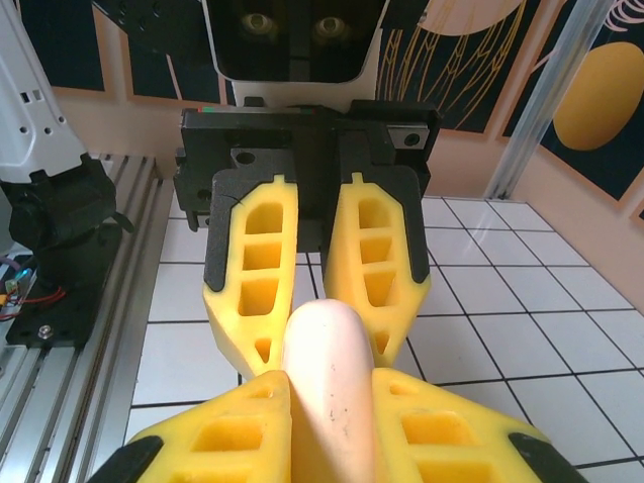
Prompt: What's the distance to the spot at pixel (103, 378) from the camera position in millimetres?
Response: Approximately 380 mm.

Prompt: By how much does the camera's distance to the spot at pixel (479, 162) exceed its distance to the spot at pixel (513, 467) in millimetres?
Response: My estimate is 803 mm.

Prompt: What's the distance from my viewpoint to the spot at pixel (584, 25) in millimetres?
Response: 692 mm from the camera.

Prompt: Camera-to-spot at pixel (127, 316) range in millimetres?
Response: About 439 mm from the camera.

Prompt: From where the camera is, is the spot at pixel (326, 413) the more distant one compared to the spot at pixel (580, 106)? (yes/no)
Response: no

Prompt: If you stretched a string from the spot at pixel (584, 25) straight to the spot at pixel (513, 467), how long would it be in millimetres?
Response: Just about 871 mm.

